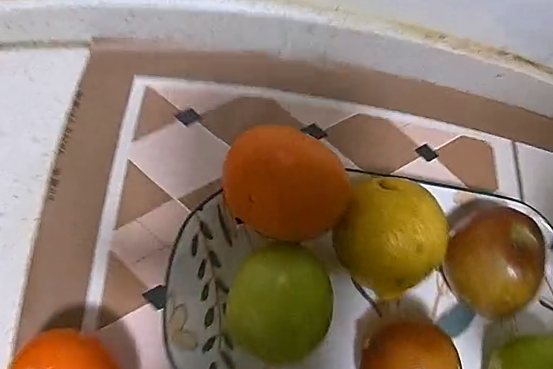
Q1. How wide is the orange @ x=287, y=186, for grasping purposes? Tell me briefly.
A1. Edge to edge, the orange @ x=287, y=186 spans 6.0 centimeters.

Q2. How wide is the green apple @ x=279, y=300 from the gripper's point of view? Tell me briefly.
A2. The green apple @ x=279, y=300 measures 4.9 centimeters across.

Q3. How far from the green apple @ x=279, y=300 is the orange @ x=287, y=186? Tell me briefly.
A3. The distance separating the orange @ x=287, y=186 and the green apple @ x=279, y=300 is roughly 5.0 centimeters.

